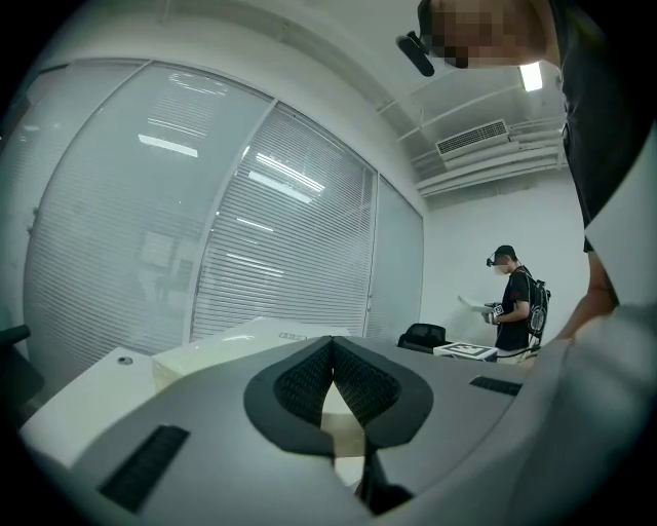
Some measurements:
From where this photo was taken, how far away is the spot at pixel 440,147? 1.30m
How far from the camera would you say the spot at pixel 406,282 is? 1.47m
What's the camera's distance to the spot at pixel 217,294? 0.58m
